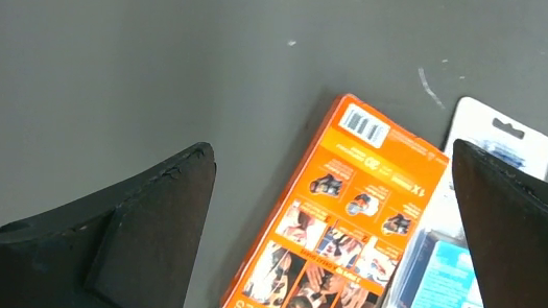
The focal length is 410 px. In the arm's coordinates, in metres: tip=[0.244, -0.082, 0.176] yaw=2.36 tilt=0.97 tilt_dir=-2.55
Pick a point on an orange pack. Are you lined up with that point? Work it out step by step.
Orange pack: pixel (334, 245)
Spot straight below the gripper: (274, 140)
Gap right in the picture ≈ 0.040 m
Gap up in the picture ≈ -0.073 m
Picture right, in the arm's axes = (cos(yaw), sin(yaw)) = (cos(2.36), sin(2.36)) = (-0.710, 0.704)
Picture up, in the arm's axes = (-sin(yaw), cos(yaw)) = (-0.704, -0.710)
Move = gap right × picture right + gap up × picture up = 0.040 × (-0.710, 0.704) + (-0.073) × (-0.704, -0.710) = (0.023, 0.080) m
New position = tip + move = (0.244, -0.082) + (0.023, 0.080) = (0.267, -0.002) m
Distance to move = √(0.023² + 0.080²) = 0.083 m
Lined up (within 0.02 m)? 0.083 ≥ 0.02, so no
